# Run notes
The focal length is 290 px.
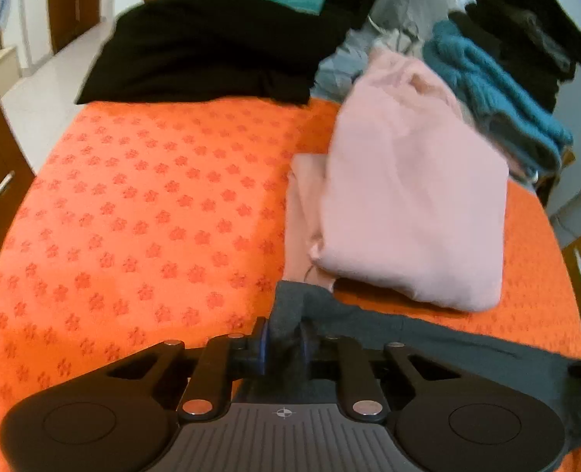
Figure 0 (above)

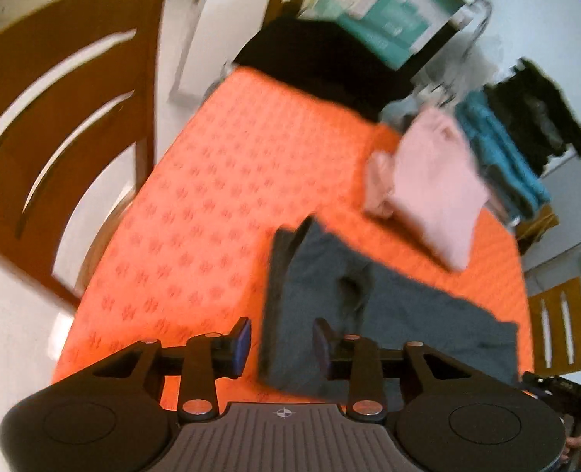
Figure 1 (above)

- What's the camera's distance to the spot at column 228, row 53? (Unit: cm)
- Looks like 109.9 centimetres.
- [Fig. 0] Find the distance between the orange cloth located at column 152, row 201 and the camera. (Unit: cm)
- It's about 19.3 centimetres away.
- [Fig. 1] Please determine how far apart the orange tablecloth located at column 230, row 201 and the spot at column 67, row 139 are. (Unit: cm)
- They're about 27.9 centimetres apart.
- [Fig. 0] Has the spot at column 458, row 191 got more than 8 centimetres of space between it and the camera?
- yes
